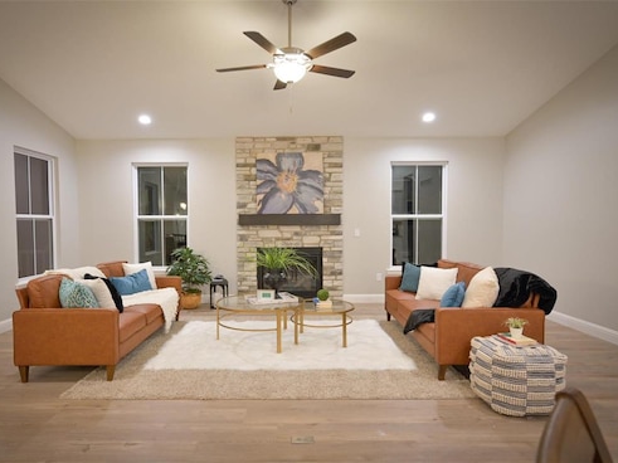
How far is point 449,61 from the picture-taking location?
168 inches

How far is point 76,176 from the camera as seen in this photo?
19.1 feet

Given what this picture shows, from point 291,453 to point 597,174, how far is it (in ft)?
14.8

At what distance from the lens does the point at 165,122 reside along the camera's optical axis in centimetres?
544

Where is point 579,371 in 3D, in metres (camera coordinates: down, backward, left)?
(1.22, -3.37, -2.34)

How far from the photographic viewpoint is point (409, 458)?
82.1 inches

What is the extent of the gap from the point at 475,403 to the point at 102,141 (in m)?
6.18

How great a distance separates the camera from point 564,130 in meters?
4.91

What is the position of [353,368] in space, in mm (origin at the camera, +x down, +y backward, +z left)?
(1205, -3297, -380)

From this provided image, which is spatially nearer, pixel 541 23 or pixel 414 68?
pixel 541 23

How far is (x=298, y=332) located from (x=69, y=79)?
161 inches

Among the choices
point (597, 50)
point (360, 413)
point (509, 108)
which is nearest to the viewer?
point (360, 413)

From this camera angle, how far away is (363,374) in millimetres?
3167

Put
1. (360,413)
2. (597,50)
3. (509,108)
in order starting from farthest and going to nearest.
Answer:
(509,108), (597,50), (360,413)

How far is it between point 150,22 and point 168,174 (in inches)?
115

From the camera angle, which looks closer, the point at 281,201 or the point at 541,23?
the point at 541,23

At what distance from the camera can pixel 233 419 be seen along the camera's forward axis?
2.42m

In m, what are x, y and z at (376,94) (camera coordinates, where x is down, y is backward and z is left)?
(-1.80, -4.94, -0.88)

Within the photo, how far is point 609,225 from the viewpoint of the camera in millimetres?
4224

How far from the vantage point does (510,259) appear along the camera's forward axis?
19.9ft

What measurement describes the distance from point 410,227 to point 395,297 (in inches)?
82.8

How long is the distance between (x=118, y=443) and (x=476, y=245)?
5.74m
